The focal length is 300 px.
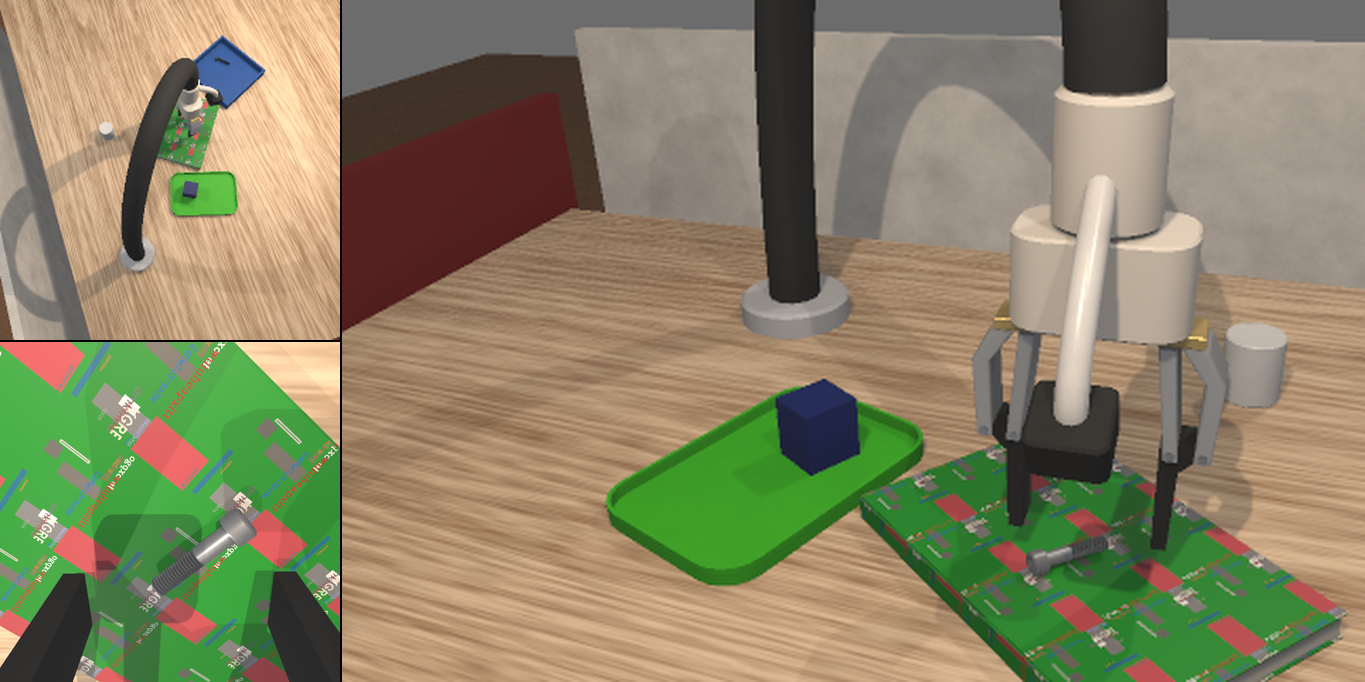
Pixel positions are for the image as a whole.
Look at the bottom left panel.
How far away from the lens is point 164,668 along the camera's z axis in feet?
0.472

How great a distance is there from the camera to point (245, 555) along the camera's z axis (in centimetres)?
12.0

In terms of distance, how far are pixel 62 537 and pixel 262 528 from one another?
7.7cm

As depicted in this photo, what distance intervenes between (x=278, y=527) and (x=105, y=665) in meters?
0.102

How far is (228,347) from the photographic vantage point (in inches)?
3.68

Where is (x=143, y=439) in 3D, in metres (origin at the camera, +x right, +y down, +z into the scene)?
(-0.009, -0.025, 0.104)

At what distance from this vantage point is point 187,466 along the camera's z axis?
0.107m

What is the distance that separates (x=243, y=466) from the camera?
0.351 feet

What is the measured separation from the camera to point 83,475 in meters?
0.109

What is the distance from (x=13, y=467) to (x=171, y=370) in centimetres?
6.4

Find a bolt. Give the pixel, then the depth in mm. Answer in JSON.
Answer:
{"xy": [206, 551], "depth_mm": 109}

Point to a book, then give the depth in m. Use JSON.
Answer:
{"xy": [147, 493], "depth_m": 0.111}

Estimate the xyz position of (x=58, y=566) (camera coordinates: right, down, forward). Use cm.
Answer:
(-4.5, 2.2, 12.4)

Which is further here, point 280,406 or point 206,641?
point 206,641

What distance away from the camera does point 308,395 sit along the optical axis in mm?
112

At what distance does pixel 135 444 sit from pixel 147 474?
0.011 m

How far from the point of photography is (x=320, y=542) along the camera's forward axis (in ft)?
0.385
